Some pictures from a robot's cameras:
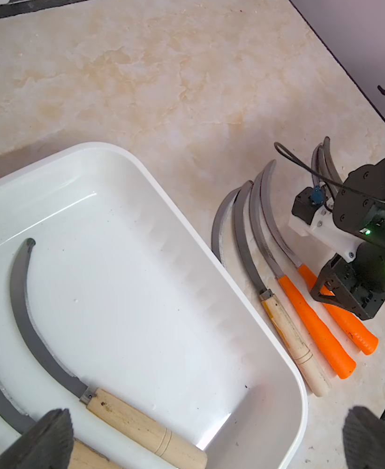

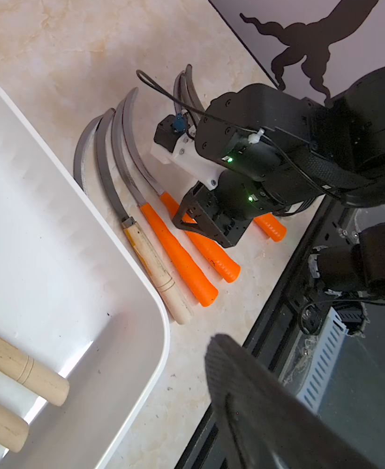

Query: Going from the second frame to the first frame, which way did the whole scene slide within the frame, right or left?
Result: right
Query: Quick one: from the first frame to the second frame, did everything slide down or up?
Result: up
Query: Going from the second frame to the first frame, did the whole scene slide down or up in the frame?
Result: down
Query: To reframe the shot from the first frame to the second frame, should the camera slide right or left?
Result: right
